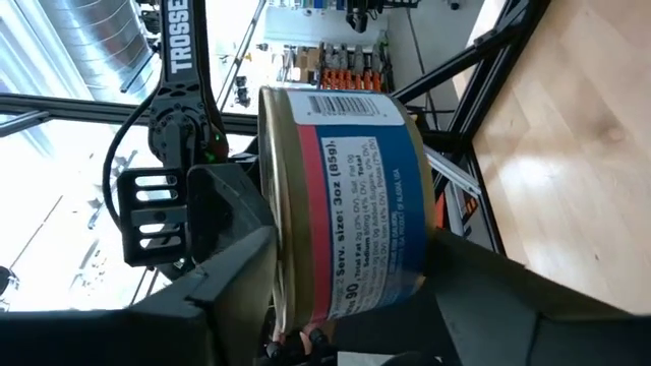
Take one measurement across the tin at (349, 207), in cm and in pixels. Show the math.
Actual size ≈ 7.0 cm
Edges: (337, 91), (360, 311)
Size in pixels = √((360 − 337)² + (311 − 91)²) = 221 px
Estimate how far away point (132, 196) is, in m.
0.18
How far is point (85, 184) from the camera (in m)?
2.08
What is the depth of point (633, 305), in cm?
27.8
